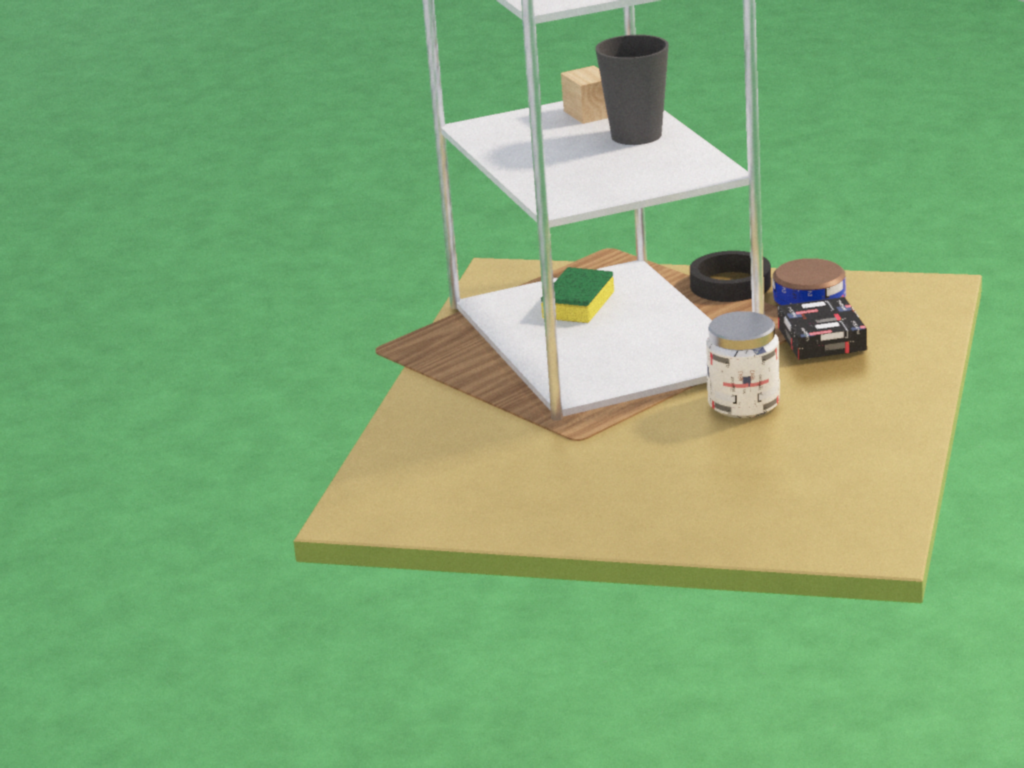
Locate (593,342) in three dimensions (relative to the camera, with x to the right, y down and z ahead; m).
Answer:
(0.093, -0.047, 2.836)

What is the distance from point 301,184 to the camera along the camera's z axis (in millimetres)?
5572

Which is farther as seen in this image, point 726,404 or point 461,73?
point 461,73

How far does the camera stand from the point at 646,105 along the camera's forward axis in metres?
2.745

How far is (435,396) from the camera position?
9.072ft

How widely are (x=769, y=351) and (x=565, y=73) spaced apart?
44.7 cm

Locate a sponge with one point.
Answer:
(581, 293)

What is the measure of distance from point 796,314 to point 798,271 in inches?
4.15

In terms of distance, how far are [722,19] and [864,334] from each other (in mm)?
3740

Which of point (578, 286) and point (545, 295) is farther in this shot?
point (578, 286)

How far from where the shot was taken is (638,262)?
303.1 centimetres

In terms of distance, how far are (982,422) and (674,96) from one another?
1813 millimetres

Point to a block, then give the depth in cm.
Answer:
(583,95), 282.7 cm

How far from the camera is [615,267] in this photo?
3.022 meters

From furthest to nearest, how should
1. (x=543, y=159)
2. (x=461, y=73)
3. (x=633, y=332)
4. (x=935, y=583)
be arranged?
(x=461, y=73) > (x=935, y=583) > (x=633, y=332) > (x=543, y=159)

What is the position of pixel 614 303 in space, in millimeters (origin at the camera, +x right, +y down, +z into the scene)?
(121, -95, 2928)

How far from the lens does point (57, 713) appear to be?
3.703 meters

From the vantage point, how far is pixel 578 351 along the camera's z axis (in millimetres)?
2818

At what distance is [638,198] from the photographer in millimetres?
2628
